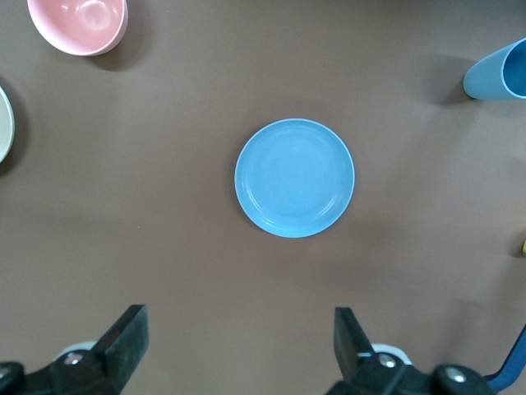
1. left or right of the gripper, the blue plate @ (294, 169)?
right
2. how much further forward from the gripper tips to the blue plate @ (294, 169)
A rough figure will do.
15 inches
